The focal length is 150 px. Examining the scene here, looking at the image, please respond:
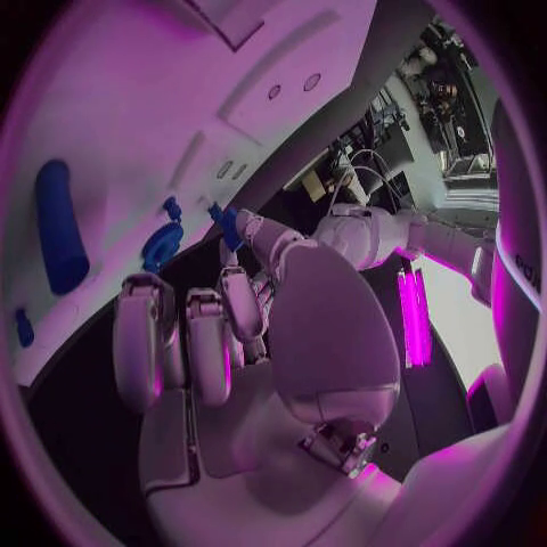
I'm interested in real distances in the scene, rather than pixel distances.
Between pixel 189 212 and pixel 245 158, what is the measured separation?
0.095m

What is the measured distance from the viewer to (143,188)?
3.40 inches

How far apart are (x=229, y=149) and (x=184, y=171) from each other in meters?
0.052

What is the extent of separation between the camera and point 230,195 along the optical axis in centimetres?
26.1

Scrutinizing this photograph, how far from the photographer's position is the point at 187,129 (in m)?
0.080

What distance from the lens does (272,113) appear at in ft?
0.404

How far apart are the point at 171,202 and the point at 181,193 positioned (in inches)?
0.55

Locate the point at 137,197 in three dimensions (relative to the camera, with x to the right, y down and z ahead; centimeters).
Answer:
(-10.1, -4.7, 8.7)

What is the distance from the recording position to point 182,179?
11.4cm

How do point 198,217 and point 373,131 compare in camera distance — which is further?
point 373,131

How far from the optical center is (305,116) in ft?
0.572

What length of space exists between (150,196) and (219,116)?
77 mm

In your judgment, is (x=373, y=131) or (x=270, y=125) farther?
(x=373, y=131)

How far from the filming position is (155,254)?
16.8cm

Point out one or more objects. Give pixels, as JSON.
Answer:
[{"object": "blue cylinder", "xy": [59, 225]}]

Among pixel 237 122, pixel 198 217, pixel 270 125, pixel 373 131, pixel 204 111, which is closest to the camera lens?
pixel 204 111

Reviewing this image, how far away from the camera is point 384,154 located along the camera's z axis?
0.896 metres

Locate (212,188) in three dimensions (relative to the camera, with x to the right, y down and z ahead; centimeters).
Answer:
(-7.3, -9.0, 18.1)
